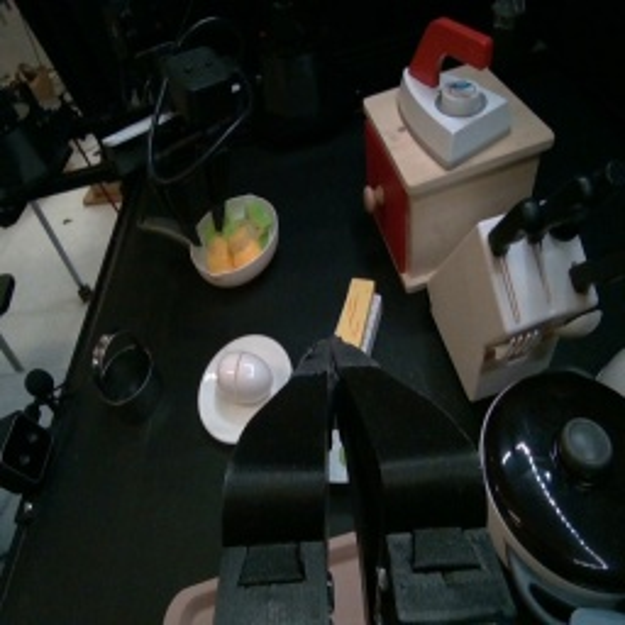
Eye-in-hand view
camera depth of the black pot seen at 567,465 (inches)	9.1
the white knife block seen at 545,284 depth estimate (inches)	10.2
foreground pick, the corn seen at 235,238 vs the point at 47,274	corn seen at 235,238
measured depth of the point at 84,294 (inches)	52.5
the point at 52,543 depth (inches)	12.8
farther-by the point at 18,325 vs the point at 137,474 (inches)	39.1
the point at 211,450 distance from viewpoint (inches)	13.8
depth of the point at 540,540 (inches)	8.8
